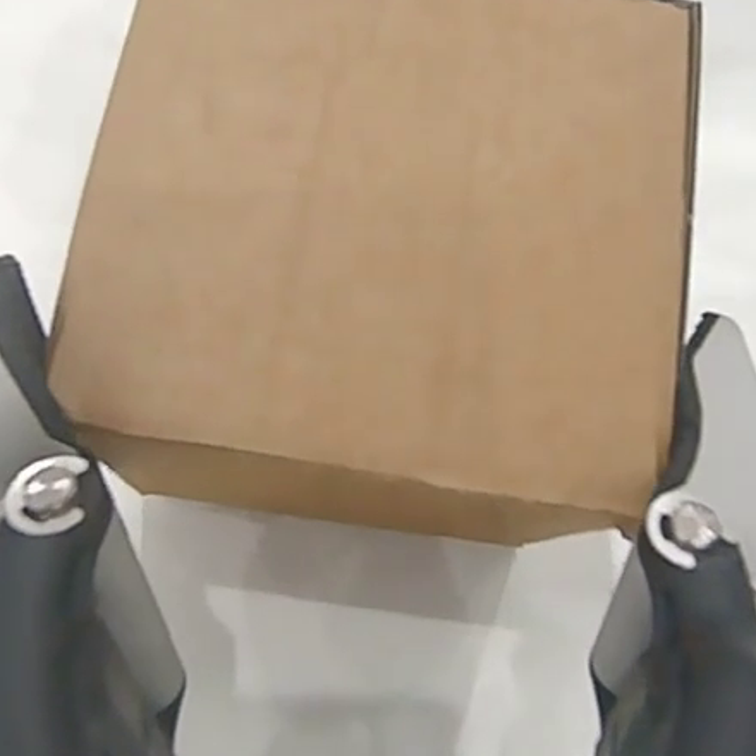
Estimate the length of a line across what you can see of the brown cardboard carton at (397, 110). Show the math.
Real span ≈ 8.2 cm
Endpoints: (119, 67), (691, 157)
Span in the image = √((691 − 119)² + (157 − 67)²) = 579 px
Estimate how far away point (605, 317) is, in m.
0.106
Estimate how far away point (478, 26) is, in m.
0.120
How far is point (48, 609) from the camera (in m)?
0.076
